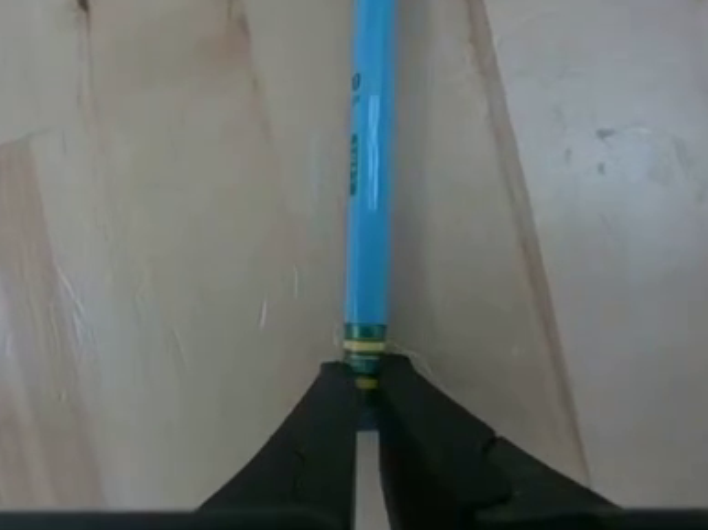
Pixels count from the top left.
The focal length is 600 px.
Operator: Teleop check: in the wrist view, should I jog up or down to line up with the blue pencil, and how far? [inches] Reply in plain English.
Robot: The TCP, moving up or down in the tool frame to center on the blue pencil, needs to go 1.0 inches up.
